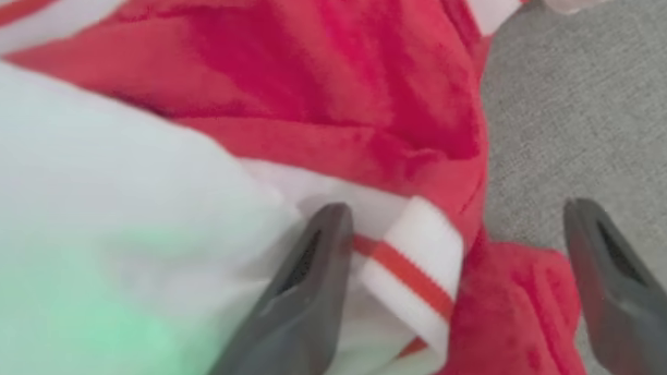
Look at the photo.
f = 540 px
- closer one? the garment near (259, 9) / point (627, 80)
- The garment near (259, 9) is closer to the camera.
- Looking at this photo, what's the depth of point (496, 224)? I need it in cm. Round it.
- It's about 15 cm away.
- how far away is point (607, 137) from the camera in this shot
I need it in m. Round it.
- Estimated at 0.15 m.
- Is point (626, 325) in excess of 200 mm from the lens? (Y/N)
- N
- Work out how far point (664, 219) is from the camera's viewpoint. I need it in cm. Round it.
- Estimated at 16 cm.
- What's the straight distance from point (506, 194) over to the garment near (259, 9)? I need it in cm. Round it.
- Close to 9 cm.
